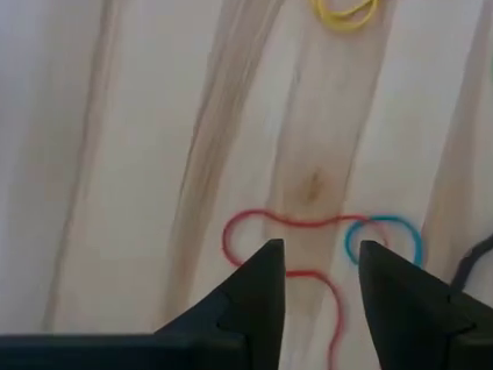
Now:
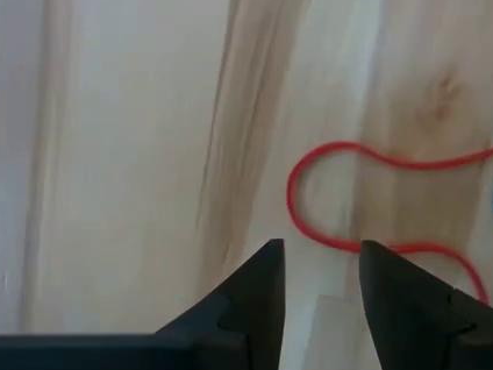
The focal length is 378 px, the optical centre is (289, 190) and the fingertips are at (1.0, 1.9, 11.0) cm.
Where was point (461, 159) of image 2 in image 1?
[324, 222]
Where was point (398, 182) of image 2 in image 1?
[288, 234]
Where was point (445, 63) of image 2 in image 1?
[315, 168]
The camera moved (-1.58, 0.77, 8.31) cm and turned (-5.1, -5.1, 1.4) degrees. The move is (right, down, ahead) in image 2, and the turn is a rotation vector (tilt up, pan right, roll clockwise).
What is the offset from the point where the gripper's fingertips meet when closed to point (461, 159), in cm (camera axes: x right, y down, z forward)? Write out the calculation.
In image 1: (324, 222)
Lens distortion: small
With the camera's turn undone = (324, 222) rotated by (5.1, 5.1, -1.4) degrees = (359, 187)
Disparity in x = 359 - 461 = -102 px
Pixels from centre = 359 - 289 = 70 px
Depth = (focal length * move right - pixels from centre * move ahead) / disparity = (378 * (-1.58) - 70 * 8.31) / (-102) = (-597.24 - 581.7) / (-102) = -1178.94 / (-102) = 11.6 cm
Right of the camera = (x - centre x) * depth / focal length = (461 - 289) * 11.6 / 378 = 5.3 cm
Down from the camera = (y - centre y) * depth / focal length = (159 - 190) * 11.6 / 378 = -1.0 cm
Offset = (right, down, depth) - fingertips = (5.3, -1.0, 11.6) - (1.0, 1.9, 11.0) = (4.3, -2.9, 0.6) cm
Between the fingers? no
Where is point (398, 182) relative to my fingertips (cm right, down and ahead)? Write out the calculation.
In image 1: (288, 234)
Lens distortion: small
With the camera's turn undone = (288, 234) rotated by (5.1, 5.1, -1.4) degrees = (322, 200)
Disparity in x = 322 - 398 = -76 px
Pixels from centre = 322 - 289 = 33 px
Depth = (focal length * move right - pixels from centre * move ahead) / disparity = (378 * (-1.58) - 33 * 8.31) / (-76) = (-597.24 - 274.23) / (-76) = -871.47 / (-76) = 11.5 cm
Right of the camera = (x - centre x) * depth / focal length = (398 - 289) * 11.5 / 378 = 3.3 cm
Down from the camera = (y - centre y) * depth / focal length = (182 - 190) * 11.5 / 378 = -0.2 cm
Offset = (right, down, depth) - fingertips = (3.3, -0.2, 11.5) - (1.0, 1.9, 11.0) = (2.3, -2.1, 0.5) cm
Between the fingers? no
